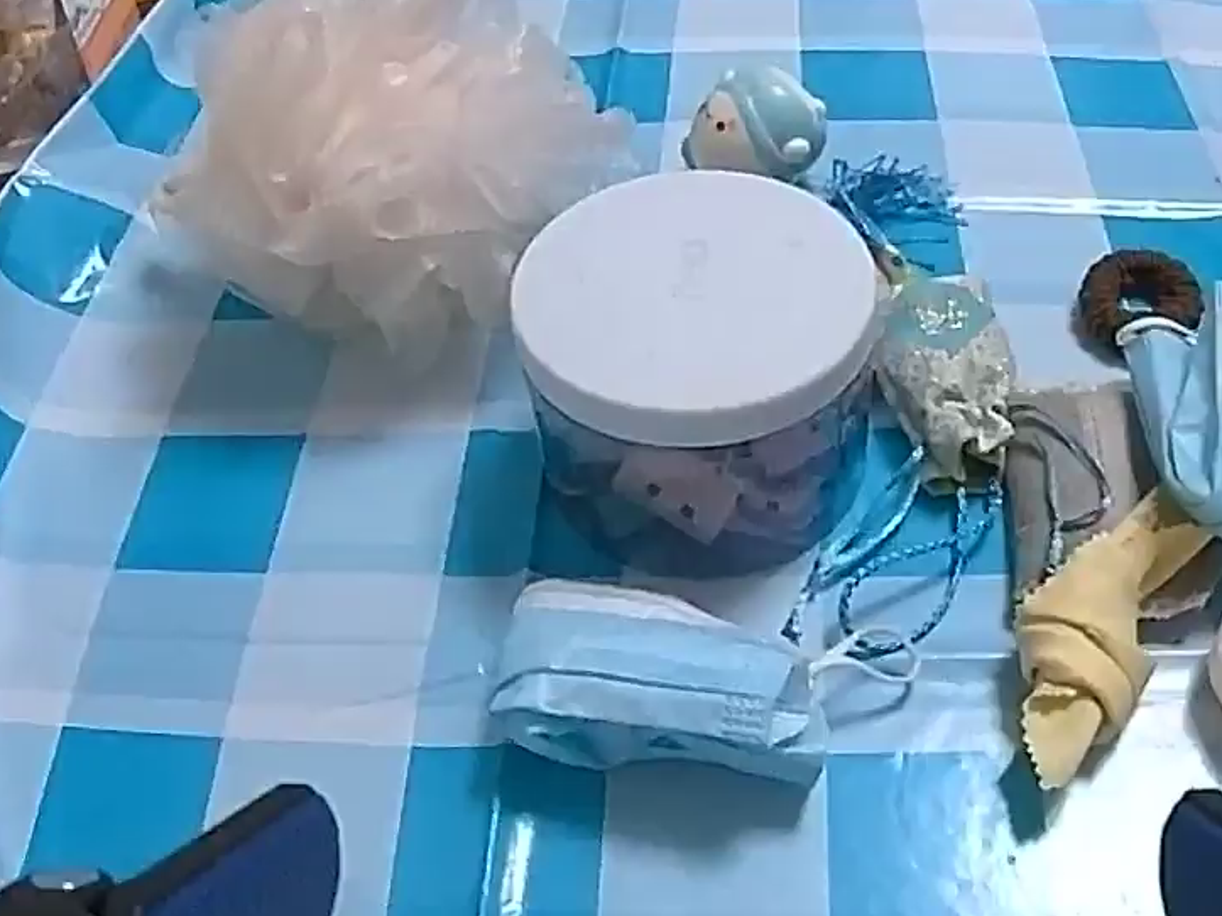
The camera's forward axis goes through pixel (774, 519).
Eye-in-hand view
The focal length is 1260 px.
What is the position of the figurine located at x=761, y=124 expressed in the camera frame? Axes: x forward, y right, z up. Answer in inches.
[17.1, 0.1, 5.3]

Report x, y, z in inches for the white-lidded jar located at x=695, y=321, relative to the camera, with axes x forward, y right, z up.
[12.7, -0.6, 1.8]

